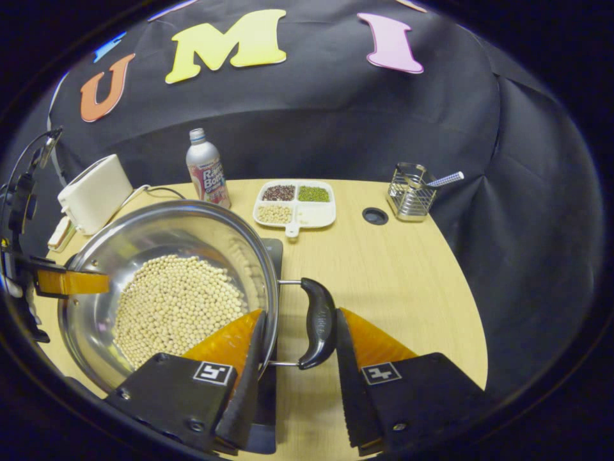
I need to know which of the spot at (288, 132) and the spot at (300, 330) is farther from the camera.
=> the spot at (288, 132)
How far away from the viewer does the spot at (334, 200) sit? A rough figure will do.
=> 40 centimetres
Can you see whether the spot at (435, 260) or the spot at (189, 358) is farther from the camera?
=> the spot at (435, 260)
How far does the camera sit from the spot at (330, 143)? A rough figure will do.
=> 50 centimetres
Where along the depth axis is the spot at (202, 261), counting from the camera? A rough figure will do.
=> 22 centimetres
